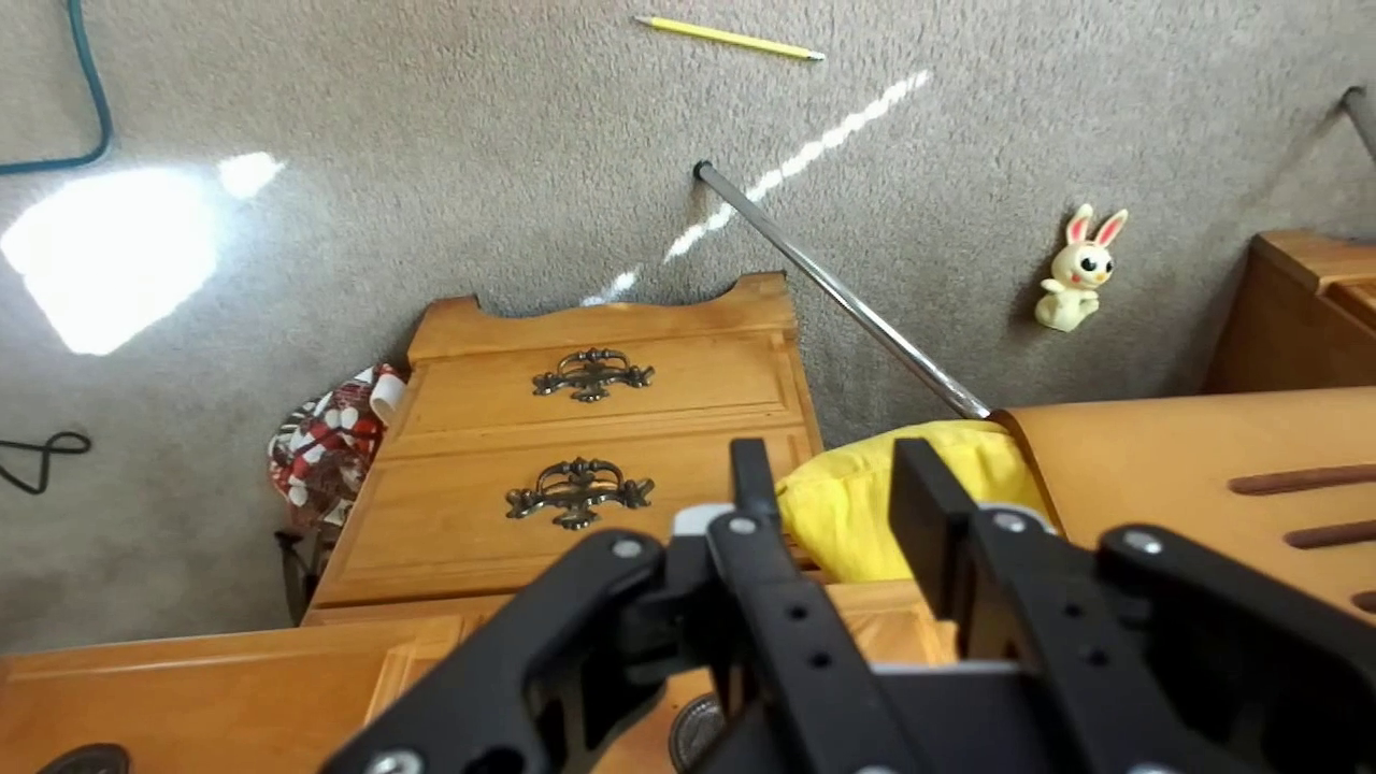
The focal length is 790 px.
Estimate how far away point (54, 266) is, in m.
0.776
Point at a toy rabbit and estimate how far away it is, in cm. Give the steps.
Position in the image: (1076, 274)
Endpoints: (1055, 256), (1110, 278)
Size in the image = sqrt((1110 - 1055)^2 + (278 - 256)^2) = 59 px
Real size: about 5.5 cm
Distance from the camera = focal length * real size / size in the image = 790 * 5.5 / 59 = 73.6 cm
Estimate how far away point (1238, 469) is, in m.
0.357
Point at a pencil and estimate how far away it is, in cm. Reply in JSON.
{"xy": [731, 39], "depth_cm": 64.8}
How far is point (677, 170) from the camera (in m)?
0.715
